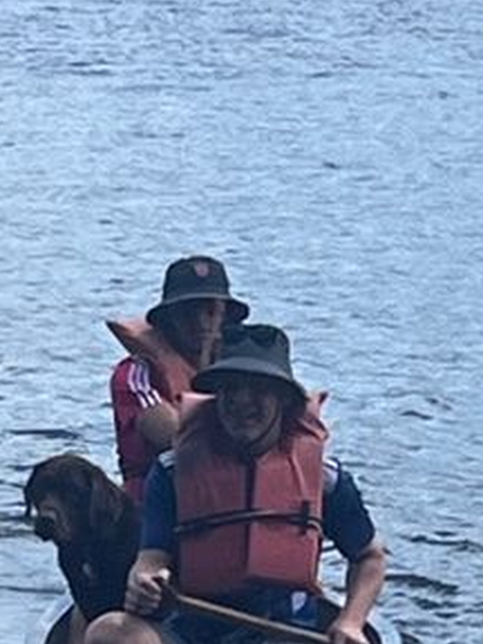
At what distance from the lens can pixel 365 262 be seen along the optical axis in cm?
2637

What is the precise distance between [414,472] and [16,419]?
265cm

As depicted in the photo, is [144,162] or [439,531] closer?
[439,531]

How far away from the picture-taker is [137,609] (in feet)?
31.0

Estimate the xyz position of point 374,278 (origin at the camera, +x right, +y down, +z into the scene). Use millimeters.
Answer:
(1056, -346, 25379)

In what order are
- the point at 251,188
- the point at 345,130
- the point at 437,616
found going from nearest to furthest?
the point at 437,616, the point at 251,188, the point at 345,130

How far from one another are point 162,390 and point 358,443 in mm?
7130

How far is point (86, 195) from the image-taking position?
31.8 metres

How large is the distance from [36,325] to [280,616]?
42.1ft

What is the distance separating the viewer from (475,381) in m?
20.1

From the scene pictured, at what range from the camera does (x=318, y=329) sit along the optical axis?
73.2 feet

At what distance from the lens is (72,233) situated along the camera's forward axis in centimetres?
2845

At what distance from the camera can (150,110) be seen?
4152 centimetres

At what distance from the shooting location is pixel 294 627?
961cm

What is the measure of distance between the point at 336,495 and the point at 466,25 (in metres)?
50.3

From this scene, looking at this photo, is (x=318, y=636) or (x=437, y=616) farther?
(x=437, y=616)

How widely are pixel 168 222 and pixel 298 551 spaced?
19771 millimetres

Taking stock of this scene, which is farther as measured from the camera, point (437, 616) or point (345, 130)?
point (345, 130)

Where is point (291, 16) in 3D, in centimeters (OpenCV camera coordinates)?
(97, -587, 6176)

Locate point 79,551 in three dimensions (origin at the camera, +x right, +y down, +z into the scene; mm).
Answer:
(-514, 725, 10108)

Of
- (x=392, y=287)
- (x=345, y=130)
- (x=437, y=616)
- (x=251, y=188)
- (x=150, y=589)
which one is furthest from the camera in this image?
(x=345, y=130)

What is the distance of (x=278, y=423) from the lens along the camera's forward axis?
31.0ft

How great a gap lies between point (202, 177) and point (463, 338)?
11.5m
